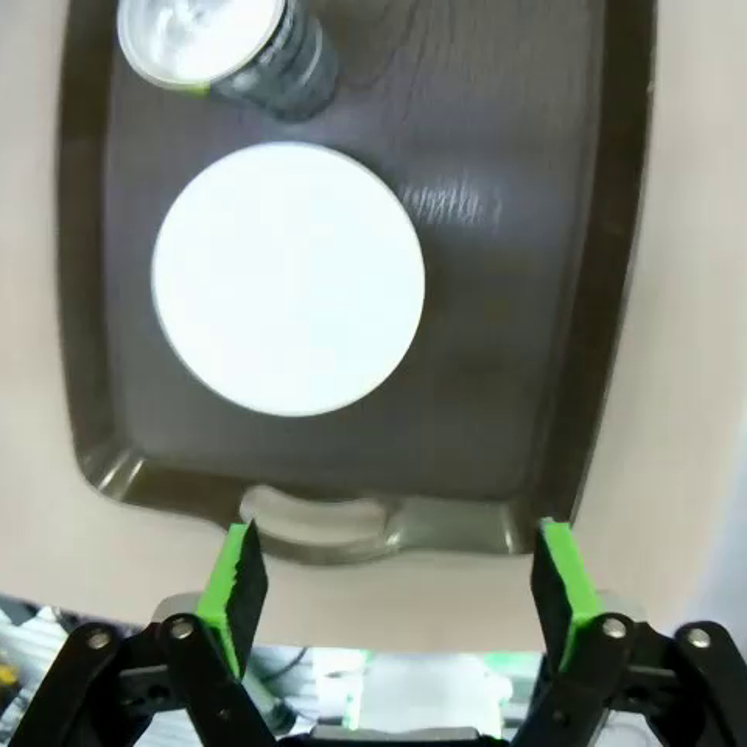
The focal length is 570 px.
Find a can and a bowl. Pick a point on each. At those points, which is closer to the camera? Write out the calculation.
Can: at (221, 47), depth ≈ 13.4 cm
Bowl: at (288, 280), depth ≈ 22.1 cm
Comparison: 13.4 < 22.1
Closer: can
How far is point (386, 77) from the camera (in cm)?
23.8
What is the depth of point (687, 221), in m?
0.255
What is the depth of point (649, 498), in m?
0.314
